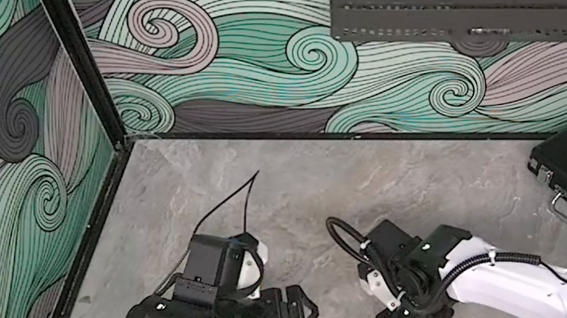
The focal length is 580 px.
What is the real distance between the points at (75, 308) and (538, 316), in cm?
78.8
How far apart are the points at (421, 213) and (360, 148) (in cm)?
21.0
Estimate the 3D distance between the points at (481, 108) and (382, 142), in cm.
22.2
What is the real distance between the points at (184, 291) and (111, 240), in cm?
51.0
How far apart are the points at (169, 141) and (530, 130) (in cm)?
77.8
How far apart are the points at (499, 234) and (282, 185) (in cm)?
43.1
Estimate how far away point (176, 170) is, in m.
1.187
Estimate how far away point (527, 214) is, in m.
1.112
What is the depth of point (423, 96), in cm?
121.7
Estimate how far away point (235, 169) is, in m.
1.191
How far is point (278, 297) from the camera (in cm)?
73.7
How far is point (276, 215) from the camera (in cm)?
111.3
